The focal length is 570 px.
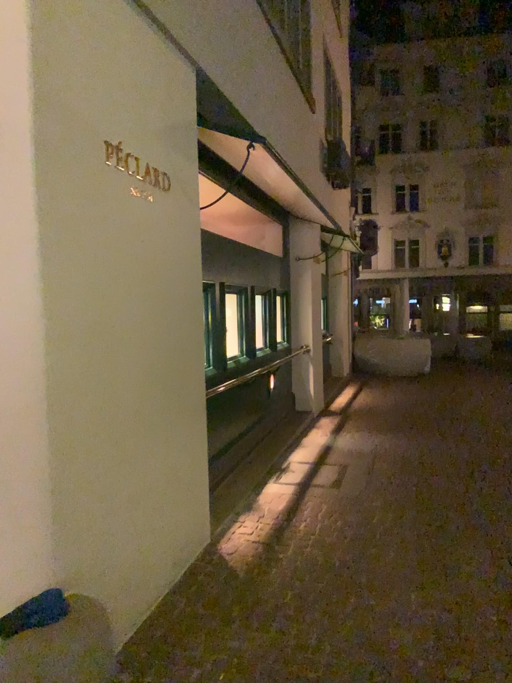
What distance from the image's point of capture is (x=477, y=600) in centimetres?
308

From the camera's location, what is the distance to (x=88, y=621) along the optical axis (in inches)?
78.3

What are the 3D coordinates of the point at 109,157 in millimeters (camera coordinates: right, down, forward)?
(-641, -778, 2518)

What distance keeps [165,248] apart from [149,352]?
616mm

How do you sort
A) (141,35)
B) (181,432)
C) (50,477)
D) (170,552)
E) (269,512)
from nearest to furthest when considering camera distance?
(50,477), (141,35), (170,552), (181,432), (269,512)

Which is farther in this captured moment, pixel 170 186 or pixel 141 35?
pixel 170 186

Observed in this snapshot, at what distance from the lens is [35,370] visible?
6.95 feet

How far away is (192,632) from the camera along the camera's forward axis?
2.69 meters

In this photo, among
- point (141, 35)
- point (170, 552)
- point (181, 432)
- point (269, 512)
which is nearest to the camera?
point (141, 35)

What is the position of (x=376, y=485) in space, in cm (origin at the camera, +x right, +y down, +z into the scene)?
(101, 126, 475)

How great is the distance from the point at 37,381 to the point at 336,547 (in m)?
2.37

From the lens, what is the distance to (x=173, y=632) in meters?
2.69

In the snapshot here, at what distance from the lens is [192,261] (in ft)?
11.6

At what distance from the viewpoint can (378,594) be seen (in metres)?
3.11

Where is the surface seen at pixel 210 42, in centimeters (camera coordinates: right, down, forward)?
(-30, -195, 382)

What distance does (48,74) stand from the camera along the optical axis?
2.08 metres

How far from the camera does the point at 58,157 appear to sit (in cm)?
214

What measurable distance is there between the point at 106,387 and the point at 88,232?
67 centimetres

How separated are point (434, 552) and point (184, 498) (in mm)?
1645

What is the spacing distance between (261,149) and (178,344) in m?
1.70

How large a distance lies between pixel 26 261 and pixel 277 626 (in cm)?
205

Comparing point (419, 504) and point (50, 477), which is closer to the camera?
point (50, 477)

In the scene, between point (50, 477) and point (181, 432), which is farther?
point (181, 432)
